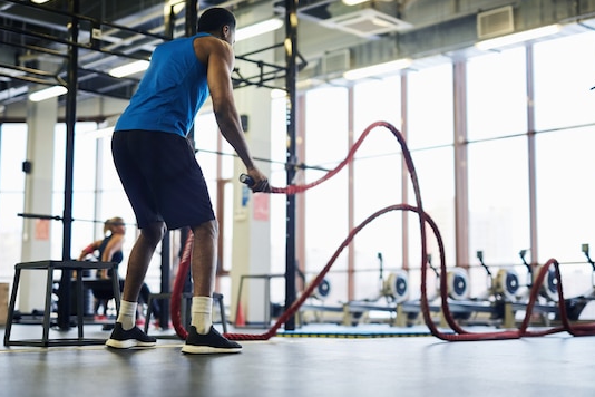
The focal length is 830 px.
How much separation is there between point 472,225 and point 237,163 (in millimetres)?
4379

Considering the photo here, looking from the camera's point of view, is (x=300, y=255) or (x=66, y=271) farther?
(x=300, y=255)

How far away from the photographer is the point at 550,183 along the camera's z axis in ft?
42.1

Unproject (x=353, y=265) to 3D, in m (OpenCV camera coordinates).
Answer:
(1.05, 1.26, 15.51)

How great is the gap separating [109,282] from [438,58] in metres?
7.28

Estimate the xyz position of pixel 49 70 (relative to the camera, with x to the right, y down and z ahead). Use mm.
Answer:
(-4785, -2463, 15846)

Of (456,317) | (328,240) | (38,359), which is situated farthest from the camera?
(328,240)

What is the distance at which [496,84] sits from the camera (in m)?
13.5

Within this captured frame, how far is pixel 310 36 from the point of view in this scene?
45.5ft

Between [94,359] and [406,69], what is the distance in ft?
38.4

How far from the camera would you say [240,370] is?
2.53 metres

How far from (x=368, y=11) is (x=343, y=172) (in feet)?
17.4

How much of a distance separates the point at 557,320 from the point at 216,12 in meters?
9.10

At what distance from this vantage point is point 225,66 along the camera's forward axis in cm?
351

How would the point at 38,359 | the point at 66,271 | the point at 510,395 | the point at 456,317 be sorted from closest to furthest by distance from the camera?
1. the point at 510,395
2. the point at 38,359
3. the point at 66,271
4. the point at 456,317

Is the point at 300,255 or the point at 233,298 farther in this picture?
the point at 300,255

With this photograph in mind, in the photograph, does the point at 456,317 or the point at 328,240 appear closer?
the point at 456,317

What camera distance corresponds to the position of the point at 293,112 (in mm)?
6829

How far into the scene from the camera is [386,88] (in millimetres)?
15118

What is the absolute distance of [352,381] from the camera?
222 centimetres

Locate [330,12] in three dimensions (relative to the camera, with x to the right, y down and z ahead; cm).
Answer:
(46, -261, 1162)

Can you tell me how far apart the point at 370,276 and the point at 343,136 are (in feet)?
8.79

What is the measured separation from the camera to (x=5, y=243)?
57.2ft
